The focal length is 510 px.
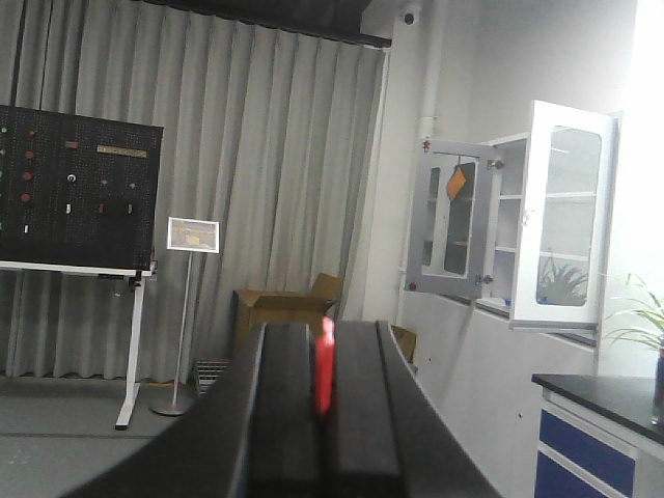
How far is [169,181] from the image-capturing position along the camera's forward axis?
130.92 inches

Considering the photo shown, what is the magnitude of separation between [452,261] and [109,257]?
176.6 cm

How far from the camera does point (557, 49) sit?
9.514 ft

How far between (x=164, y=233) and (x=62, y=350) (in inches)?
36.58

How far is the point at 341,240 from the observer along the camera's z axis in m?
3.626

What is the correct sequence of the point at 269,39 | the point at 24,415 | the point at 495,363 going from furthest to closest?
the point at 269,39 → the point at 24,415 → the point at 495,363

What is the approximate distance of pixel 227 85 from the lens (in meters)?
3.435

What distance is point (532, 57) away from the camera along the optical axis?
3.108m

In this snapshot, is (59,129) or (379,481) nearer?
(379,481)

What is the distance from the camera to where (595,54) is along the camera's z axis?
8.603 ft

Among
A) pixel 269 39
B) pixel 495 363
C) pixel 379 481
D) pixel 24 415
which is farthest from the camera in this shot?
pixel 269 39

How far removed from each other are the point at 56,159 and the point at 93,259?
531 millimetres

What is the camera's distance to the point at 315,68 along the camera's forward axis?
356.8cm

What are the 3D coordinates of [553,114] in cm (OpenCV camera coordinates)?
(79.1, -37.9, 175.2)

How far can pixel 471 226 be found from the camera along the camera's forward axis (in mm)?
2631

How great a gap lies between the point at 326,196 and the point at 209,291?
103.2 centimetres

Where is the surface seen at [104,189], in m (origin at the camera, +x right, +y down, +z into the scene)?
(-1.099, -0.188, 2.620)

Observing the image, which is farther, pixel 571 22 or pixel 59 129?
pixel 571 22

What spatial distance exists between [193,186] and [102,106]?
2.501 feet

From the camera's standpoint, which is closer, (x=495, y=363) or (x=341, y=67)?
(x=495, y=363)

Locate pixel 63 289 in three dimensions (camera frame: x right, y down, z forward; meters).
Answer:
(-1.573, 0.391, 3.164)

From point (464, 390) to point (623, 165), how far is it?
4.589ft

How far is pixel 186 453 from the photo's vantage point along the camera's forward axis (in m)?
0.070
